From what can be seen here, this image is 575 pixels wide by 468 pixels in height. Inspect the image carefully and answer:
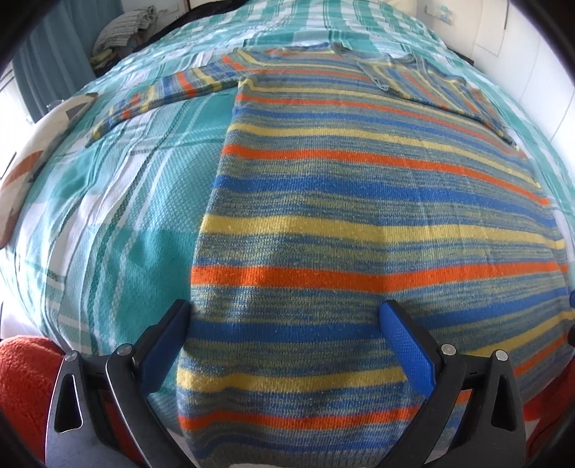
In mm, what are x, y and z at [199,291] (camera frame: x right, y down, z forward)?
(-41, 25, 98)

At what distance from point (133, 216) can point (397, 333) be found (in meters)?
0.165

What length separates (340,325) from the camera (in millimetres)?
92

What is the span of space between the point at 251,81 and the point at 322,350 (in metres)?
0.241

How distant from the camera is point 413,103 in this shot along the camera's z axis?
7.03 inches

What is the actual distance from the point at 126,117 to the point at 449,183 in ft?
1.106

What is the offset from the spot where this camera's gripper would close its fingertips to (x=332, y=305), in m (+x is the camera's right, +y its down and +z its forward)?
(0.022, -0.005, -0.034)

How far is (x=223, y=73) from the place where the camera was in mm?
218

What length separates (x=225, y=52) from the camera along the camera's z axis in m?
0.268

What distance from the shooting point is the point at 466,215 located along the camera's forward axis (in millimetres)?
110

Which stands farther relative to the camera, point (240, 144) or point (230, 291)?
point (240, 144)

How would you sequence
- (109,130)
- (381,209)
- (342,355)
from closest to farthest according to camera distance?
(342,355) < (381,209) < (109,130)

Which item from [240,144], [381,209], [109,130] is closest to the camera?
[381,209]

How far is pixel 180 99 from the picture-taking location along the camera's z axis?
0.198 m

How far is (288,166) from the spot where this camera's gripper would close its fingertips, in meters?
0.080

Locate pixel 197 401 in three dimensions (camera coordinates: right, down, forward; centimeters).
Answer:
(-4.1, 7.6, 7.7)

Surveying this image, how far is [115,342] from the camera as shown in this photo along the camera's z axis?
89 millimetres

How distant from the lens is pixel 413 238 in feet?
0.350

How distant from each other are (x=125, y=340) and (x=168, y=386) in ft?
0.114

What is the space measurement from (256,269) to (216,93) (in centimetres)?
20.9

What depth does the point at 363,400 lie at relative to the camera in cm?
7.7

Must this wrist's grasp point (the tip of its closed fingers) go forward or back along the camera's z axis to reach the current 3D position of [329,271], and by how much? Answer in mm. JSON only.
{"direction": "back", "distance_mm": 28}

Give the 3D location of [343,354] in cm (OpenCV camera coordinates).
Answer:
(2.6, 5.2, 8.8)

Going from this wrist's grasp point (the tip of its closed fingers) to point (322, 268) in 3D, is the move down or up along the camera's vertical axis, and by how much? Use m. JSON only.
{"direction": "up", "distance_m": 0.021}

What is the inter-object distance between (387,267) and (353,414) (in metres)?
0.075

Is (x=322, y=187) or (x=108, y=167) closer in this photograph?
(x=322, y=187)

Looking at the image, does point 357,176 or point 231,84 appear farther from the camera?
point 231,84
